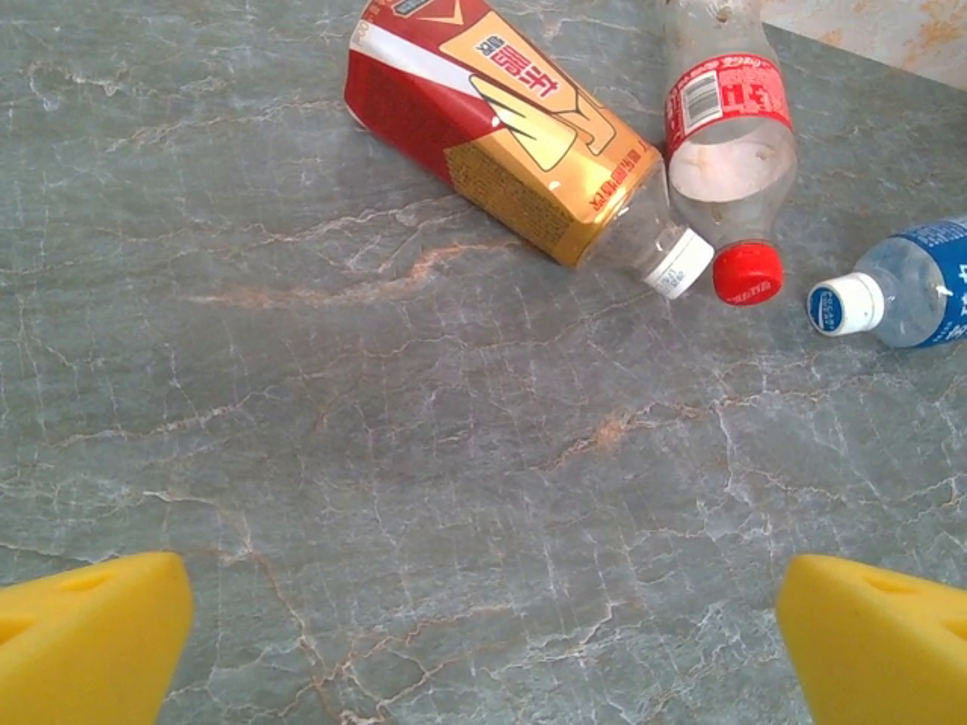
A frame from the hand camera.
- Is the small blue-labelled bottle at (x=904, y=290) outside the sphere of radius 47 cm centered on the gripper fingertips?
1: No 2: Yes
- 1
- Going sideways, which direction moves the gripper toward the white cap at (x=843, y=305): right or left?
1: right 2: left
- 1
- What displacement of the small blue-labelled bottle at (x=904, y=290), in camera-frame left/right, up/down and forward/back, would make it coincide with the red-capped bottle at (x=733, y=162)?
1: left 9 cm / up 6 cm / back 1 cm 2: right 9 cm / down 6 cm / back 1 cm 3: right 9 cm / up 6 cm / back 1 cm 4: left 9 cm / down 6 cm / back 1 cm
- 1
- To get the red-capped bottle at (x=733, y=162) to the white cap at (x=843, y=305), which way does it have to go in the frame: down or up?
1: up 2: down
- 2
